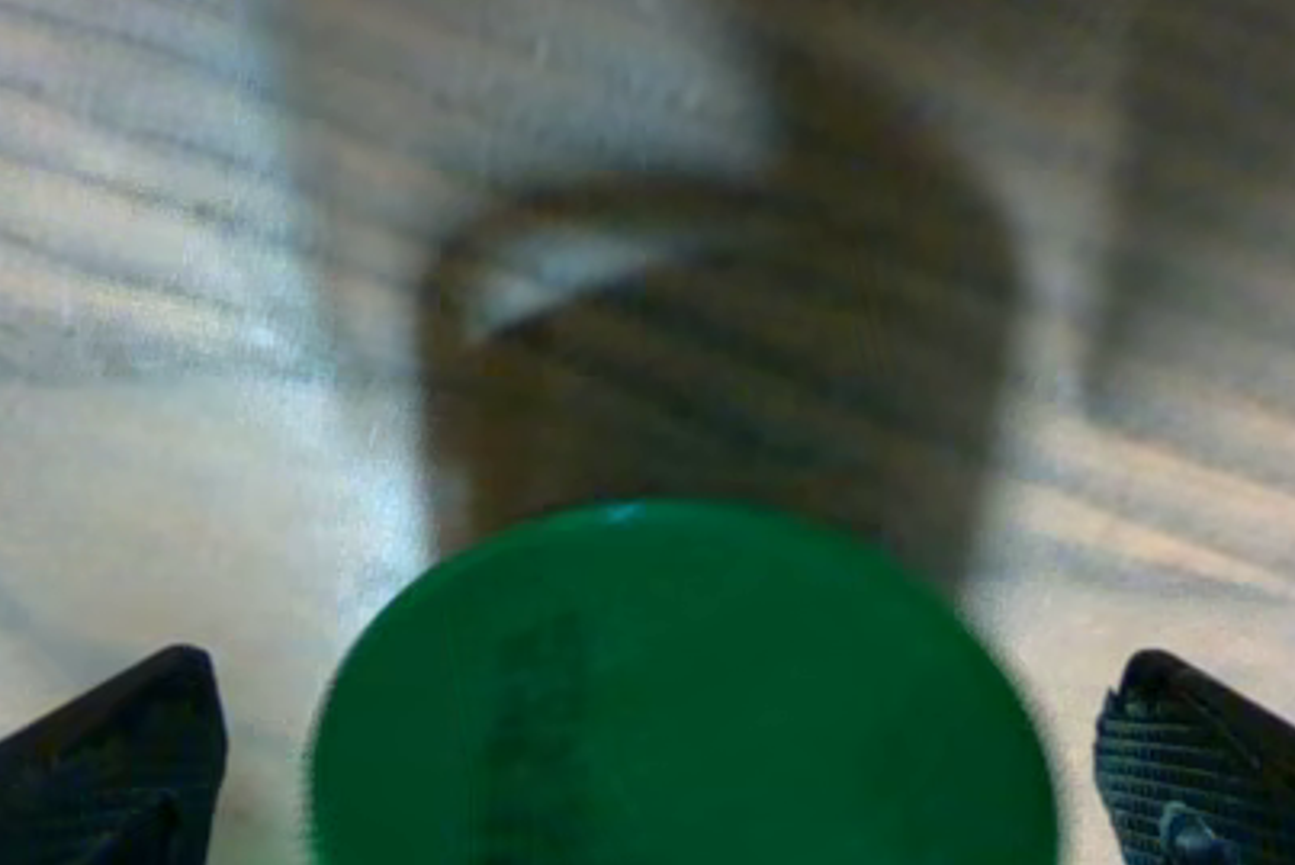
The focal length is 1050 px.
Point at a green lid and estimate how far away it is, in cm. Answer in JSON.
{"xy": [669, 718], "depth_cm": 9.8}
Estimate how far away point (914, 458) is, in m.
0.118
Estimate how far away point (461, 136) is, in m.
0.102
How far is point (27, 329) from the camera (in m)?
0.115
